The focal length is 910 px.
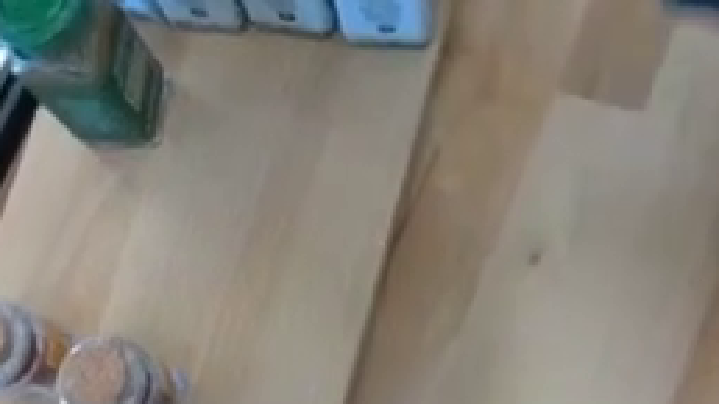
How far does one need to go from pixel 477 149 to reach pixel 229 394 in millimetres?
180

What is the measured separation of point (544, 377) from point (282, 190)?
15.2 centimetres

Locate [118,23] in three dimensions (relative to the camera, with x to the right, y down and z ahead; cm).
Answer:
(-10.4, -7.6, 39.0)

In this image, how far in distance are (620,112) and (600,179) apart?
0.121 feet

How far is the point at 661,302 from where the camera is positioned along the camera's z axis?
43.8 centimetres

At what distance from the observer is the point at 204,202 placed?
0.436 m

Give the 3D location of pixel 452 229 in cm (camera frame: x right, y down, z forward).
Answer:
(4.6, 1.5, 46.3)

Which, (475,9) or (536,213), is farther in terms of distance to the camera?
(475,9)

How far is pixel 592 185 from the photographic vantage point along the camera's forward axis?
1.518ft

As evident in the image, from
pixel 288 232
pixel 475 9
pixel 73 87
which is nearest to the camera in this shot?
pixel 73 87

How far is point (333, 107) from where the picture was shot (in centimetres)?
44.4

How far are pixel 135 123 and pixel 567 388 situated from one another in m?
0.239

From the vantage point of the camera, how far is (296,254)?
0.421 metres

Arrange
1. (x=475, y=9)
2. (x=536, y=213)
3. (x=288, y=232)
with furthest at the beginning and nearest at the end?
(x=475, y=9), (x=536, y=213), (x=288, y=232)

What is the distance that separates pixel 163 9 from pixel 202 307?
0.144m

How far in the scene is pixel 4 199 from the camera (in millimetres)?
499

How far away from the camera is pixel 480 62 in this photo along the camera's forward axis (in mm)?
493

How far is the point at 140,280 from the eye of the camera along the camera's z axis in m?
0.426

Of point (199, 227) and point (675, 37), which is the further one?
point (675, 37)

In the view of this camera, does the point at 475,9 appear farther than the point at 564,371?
Yes

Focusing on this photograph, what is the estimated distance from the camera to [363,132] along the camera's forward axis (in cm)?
43.7

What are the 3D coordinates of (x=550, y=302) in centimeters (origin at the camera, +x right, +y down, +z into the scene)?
(9.1, 4.9, 44.4)

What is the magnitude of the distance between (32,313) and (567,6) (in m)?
0.313
